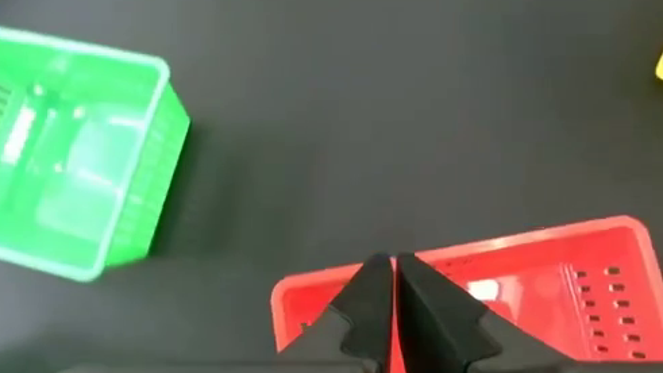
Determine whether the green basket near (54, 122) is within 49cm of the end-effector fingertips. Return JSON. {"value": true}
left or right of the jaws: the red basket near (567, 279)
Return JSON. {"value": "right"}
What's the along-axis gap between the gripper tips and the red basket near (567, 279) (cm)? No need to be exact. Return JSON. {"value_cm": 9}
